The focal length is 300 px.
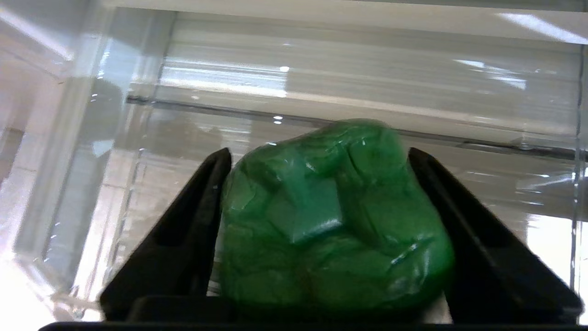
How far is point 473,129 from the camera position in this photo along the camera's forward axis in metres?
0.241

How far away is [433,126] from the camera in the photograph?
0.256 metres

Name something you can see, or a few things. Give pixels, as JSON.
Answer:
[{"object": "glossy green bell pepper", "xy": [331, 220]}]

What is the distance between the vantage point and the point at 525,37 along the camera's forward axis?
0.662 ft

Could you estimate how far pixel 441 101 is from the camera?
0.241m

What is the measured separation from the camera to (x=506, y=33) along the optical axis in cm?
20.4
